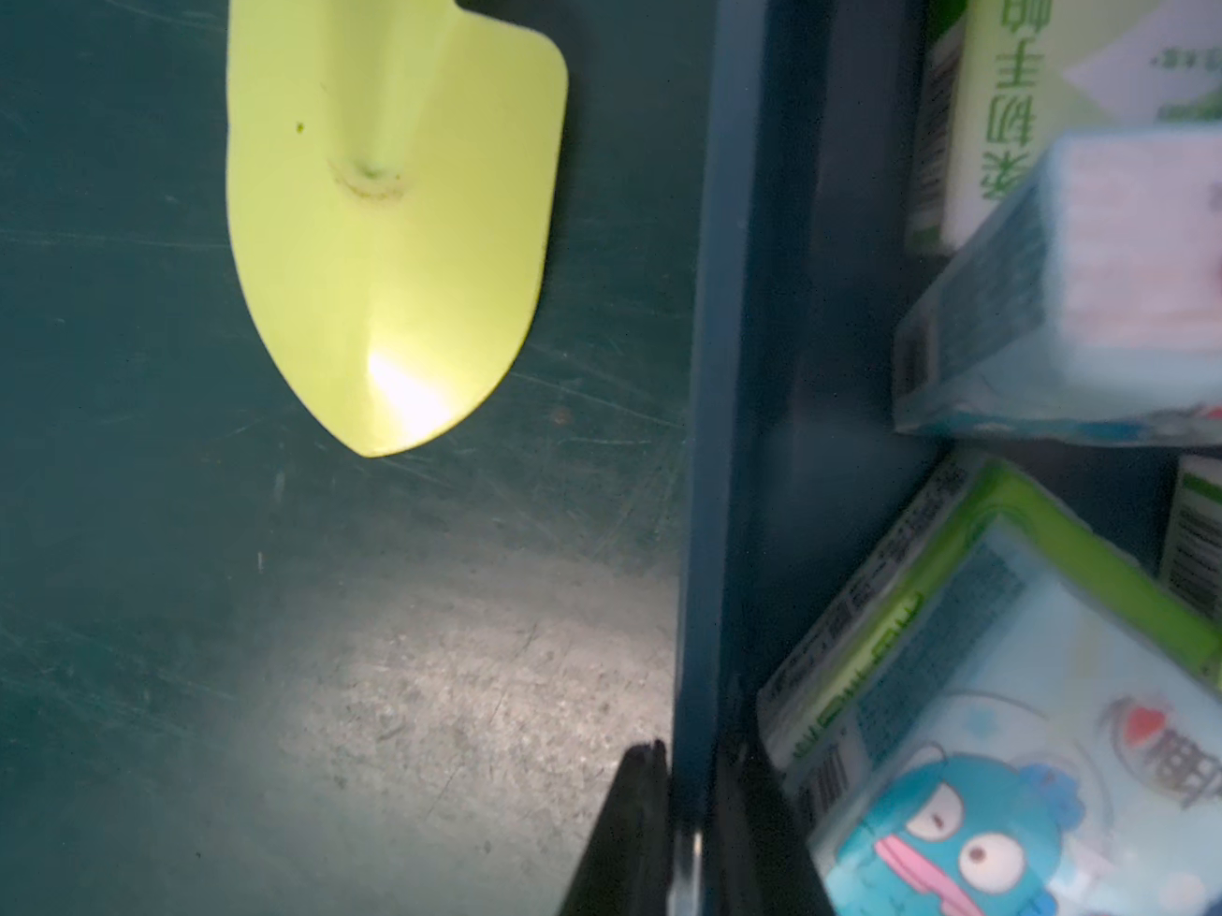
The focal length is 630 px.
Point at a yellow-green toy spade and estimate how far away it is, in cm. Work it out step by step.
Position in the image: (396, 103)
Edge pixels: (226, 177), (553, 177)
Size in the image = 553 - 226 = 327 px
Actual size ≈ 7.4 cm
Depth = focal length * actual size / size in the image = 630 * 7.4 / 327 = 14.3 cm
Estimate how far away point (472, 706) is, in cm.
16.3
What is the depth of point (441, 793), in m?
0.168
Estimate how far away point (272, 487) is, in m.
0.159
